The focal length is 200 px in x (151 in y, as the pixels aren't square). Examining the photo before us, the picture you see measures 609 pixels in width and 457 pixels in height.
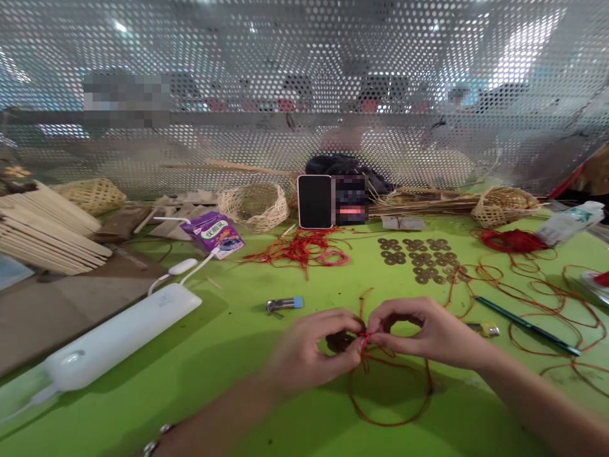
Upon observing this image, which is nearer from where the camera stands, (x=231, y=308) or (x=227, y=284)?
(x=231, y=308)

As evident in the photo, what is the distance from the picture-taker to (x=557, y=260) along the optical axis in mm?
308

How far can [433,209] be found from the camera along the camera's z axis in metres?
0.47

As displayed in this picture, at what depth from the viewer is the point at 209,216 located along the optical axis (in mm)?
403

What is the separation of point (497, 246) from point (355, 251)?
0.31 metres

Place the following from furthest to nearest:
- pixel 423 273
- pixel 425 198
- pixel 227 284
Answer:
pixel 425 198 → pixel 227 284 → pixel 423 273

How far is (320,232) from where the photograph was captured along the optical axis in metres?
0.47

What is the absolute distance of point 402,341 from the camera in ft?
0.56

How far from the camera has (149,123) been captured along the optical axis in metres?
0.54

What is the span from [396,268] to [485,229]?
0.29m

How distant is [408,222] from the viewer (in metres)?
0.44

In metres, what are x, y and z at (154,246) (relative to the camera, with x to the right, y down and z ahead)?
(-0.320, 0.052, 0.518)

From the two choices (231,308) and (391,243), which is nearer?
(231,308)

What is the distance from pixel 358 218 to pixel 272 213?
0.20 meters

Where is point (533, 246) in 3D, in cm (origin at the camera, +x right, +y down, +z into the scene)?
(46.4, 4.8, 32.1)

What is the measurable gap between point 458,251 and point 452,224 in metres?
0.12

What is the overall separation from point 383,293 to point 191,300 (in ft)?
0.98

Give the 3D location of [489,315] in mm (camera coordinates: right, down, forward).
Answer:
(275, 175, 251)

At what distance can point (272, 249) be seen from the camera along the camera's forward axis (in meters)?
0.45

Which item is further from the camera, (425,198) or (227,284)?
(425,198)

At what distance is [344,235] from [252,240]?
20.8 centimetres

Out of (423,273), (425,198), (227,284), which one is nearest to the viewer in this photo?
(423,273)

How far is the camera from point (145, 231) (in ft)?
1.85
